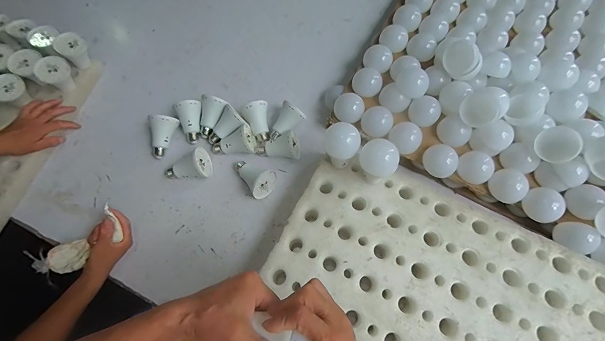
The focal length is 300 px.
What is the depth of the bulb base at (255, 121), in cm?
68.0
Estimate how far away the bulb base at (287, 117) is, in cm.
67.6
